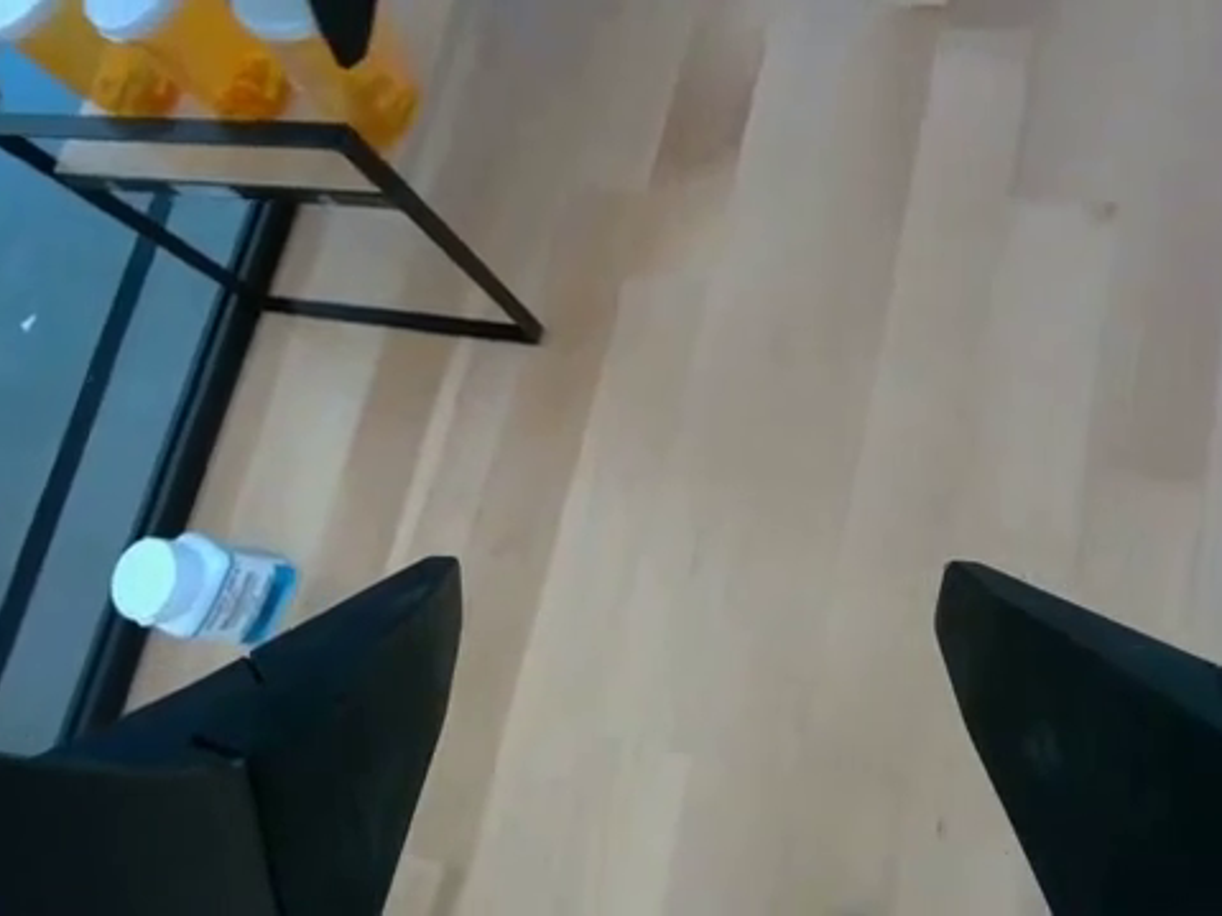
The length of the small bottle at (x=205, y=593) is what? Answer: 3.4 inches
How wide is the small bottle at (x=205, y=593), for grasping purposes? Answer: 1.9 inches
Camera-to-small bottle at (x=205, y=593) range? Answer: 16.2 inches
